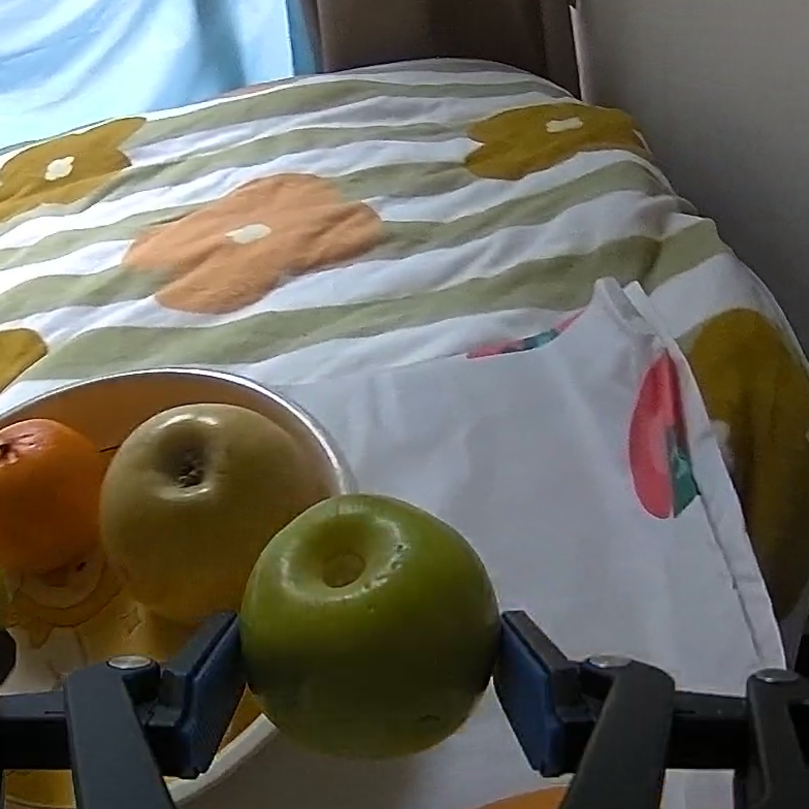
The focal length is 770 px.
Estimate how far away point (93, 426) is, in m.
0.32
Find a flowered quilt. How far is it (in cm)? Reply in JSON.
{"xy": [315, 226], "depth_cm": 82.5}
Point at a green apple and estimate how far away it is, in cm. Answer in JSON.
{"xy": [366, 622], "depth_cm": 11.6}
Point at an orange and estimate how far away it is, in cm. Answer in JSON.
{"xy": [29, 492], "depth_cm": 25.5}
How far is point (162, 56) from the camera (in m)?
1.38
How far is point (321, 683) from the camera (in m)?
0.12
